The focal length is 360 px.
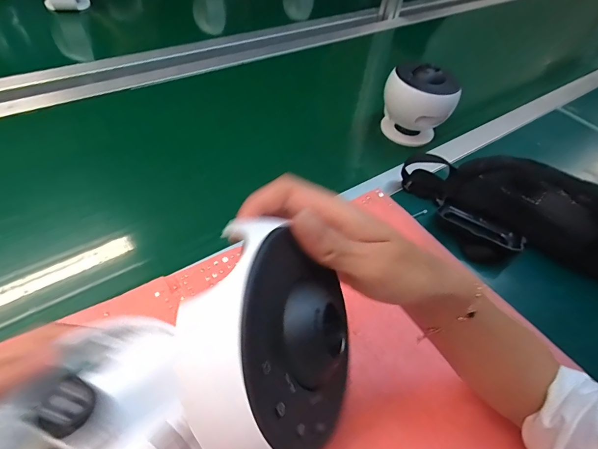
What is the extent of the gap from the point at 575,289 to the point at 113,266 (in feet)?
1.850

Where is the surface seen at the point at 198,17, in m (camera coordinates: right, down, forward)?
(-0.308, -0.632, 1.085)

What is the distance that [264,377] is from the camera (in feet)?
0.441

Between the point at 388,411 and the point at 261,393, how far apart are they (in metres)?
0.248

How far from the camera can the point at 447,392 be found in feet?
1.115

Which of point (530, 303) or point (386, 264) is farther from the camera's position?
point (530, 303)

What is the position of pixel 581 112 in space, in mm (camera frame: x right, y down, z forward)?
(564, -223, 709)

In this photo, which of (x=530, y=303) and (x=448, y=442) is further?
(x=530, y=303)

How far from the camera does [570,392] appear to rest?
0.268 metres

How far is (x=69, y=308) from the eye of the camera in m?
0.362

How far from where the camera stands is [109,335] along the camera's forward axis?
8.38 inches

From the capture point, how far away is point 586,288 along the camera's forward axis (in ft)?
1.459

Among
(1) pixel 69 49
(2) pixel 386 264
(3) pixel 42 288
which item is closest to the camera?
(2) pixel 386 264

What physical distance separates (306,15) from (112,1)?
2.125 ft

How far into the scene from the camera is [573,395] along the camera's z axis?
0.265 metres

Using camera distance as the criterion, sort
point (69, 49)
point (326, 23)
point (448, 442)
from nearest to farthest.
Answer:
point (448, 442) < point (69, 49) < point (326, 23)

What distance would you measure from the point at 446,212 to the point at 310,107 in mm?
892

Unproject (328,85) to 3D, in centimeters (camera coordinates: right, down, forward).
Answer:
(10.2, -47.7, 122.2)

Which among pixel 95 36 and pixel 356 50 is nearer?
pixel 356 50

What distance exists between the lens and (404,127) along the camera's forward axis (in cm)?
62.0

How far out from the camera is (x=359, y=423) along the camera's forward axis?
1.055 feet

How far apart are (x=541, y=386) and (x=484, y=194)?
270mm

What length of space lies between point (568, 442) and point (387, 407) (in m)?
0.136
